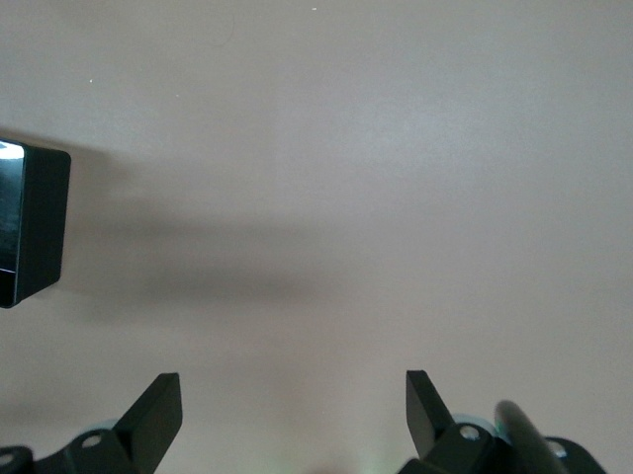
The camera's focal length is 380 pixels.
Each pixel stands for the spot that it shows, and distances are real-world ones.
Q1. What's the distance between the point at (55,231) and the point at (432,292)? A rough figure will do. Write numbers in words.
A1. sixty-one centimetres

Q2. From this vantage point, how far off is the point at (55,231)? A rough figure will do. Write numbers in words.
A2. sixty centimetres

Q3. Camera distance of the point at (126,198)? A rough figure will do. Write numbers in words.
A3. sixty-two centimetres

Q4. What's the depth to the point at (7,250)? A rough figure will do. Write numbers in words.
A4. sixty centimetres

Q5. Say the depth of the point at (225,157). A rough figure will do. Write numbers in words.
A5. sixty centimetres

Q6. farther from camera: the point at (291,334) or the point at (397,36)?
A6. the point at (291,334)

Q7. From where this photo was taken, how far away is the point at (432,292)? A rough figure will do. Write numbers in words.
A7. sixty-two centimetres

